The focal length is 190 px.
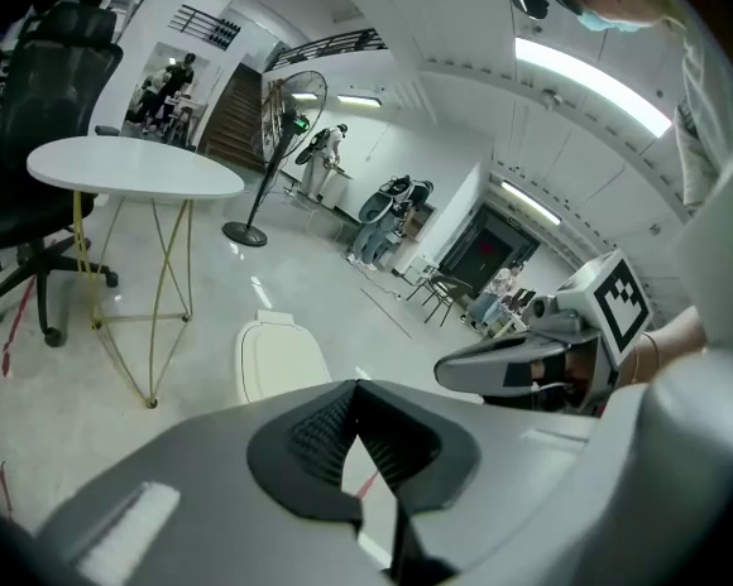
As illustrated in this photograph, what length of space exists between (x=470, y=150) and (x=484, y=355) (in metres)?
3.593

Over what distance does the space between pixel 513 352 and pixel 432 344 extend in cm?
192.3

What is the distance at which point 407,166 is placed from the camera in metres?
2.902

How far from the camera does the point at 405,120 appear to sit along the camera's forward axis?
2791mm

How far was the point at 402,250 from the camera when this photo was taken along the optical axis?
301.0cm

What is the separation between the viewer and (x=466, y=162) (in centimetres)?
247.6

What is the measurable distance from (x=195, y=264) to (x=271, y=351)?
3.230 ft

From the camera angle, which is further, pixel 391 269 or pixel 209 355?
pixel 391 269

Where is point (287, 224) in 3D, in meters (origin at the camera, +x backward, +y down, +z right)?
(-2.160, -0.851, -0.968)

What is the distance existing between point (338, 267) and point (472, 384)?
203.5cm

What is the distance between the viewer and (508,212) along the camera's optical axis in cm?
373.8

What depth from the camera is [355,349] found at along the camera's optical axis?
1.183 meters

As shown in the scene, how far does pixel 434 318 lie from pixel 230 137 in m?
4.462

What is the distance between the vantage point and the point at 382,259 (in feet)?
9.660

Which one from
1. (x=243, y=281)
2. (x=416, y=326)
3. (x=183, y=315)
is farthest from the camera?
(x=416, y=326)

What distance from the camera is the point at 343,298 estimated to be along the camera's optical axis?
5.301 ft

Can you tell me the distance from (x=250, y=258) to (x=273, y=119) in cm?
386.2

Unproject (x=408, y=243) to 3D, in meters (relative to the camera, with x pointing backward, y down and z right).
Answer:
(-2.934, -0.789, 0.672)

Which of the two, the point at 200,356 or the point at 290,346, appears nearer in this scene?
the point at 290,346

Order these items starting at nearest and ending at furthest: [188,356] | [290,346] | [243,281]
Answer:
[290,346] → [188,356] → [243,281]

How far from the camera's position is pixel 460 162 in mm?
2519

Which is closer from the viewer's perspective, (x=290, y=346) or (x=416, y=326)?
(x=290, y=346)

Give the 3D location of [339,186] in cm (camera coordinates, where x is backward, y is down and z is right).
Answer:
(-330.3, -202.6, -50.1)
